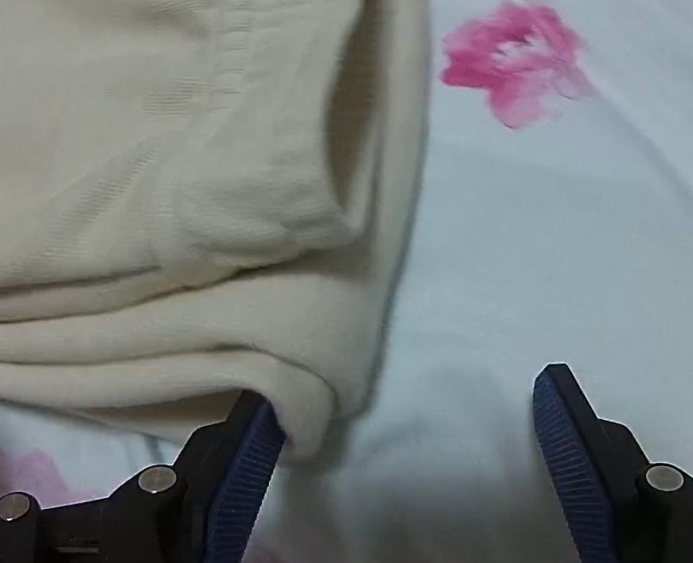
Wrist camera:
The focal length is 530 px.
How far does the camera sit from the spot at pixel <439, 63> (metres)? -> Estimated at 0.188m.
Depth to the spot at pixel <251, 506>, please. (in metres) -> Approximately 0.096m.
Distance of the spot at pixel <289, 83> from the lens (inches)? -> Close to 5.0in.
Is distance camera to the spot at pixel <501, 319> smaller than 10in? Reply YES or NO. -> YES.
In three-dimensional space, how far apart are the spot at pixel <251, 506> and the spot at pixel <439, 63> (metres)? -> About 0.166m, straight-line.
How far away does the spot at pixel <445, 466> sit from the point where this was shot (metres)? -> 0.135m from the camera.
